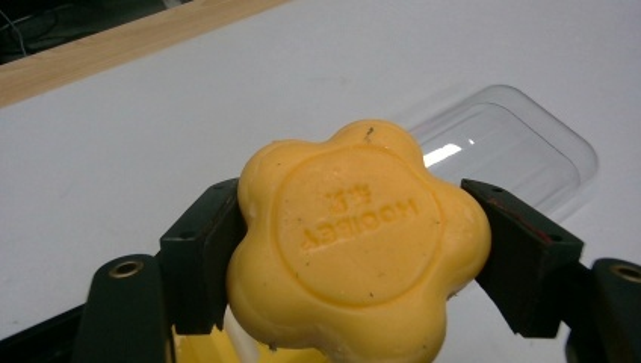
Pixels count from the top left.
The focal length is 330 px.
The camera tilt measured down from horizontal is 60°.
